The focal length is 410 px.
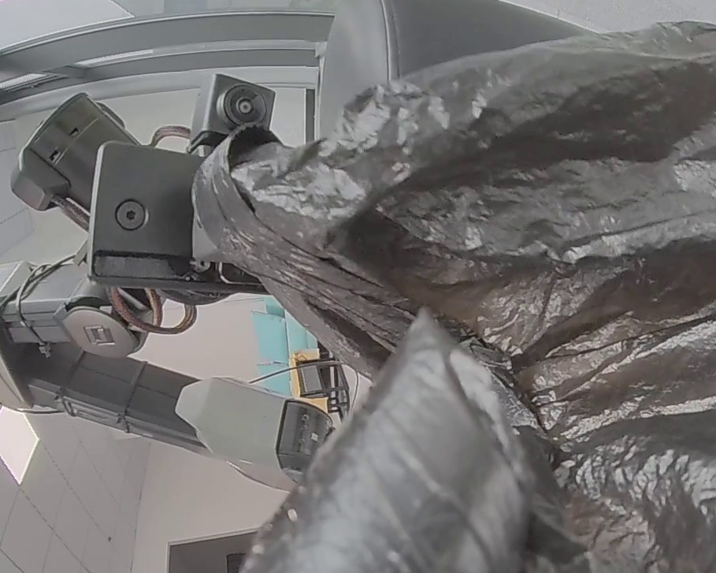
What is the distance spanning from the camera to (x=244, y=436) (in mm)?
402

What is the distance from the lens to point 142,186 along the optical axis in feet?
0.469

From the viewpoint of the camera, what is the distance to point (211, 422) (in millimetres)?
398

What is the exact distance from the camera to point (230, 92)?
173 mm
